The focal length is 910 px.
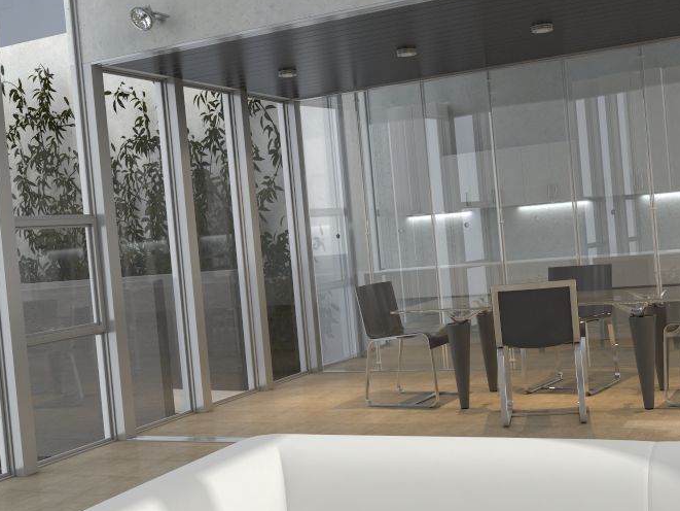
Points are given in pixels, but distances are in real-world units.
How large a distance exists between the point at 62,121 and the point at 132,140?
0.70 metres

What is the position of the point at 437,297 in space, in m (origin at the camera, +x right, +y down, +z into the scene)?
(0.91, 0.39, 8.43)

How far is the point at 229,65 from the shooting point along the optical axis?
7057 millimetres

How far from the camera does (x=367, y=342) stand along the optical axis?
8.76 metres

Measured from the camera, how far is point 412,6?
18.5 feet

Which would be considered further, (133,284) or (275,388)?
(275,388)

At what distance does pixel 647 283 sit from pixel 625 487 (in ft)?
18.3

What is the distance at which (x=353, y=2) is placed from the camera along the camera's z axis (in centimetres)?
558

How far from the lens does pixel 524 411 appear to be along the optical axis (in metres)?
6.26

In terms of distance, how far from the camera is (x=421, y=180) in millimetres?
8438

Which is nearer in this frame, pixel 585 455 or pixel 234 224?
pixel 585 455

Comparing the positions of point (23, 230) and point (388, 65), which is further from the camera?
point (388, 65)

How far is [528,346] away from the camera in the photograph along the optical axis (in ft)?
19.0

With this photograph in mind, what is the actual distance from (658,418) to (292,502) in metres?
3.67

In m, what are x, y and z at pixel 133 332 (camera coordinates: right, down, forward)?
(-1.54, 0.57, 6.96)

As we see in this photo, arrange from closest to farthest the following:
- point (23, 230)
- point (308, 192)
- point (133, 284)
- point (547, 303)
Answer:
1. point (547, 303)
2. point (23, 230)
3. point (133, 284)
4. point (308, 192)

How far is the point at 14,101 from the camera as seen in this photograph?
613 centimetres

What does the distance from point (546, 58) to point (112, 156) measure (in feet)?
12.1

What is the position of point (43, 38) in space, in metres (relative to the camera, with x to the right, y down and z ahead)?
(-2.01, -1.48, 6.38)

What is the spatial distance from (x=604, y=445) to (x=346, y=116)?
6667 mm

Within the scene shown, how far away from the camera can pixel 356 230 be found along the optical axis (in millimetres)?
8753

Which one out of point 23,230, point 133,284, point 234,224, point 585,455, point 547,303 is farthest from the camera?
point 234,224

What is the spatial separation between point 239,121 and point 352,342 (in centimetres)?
237
